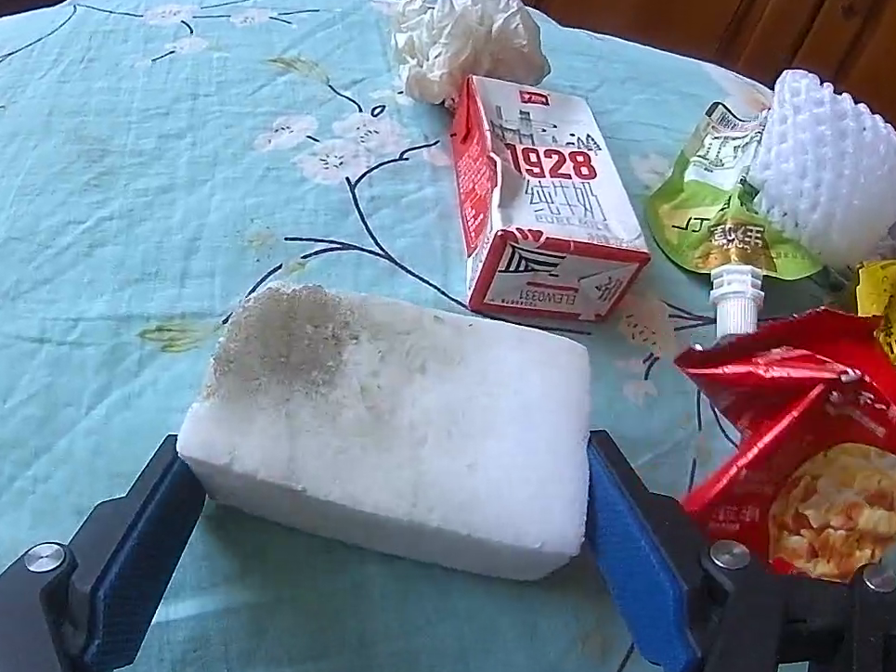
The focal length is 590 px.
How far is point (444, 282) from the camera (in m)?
0.181
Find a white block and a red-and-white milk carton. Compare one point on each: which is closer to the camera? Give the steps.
White block: at (370, 422), depth ≈ 11.0 cm
Red-and-white milk carton: at (551, 229), depth ≈ 15.0 cm
Compare the depths: 11.0 < 15.0
Answer: white block
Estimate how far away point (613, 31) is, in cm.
74.2
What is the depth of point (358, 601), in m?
0.113
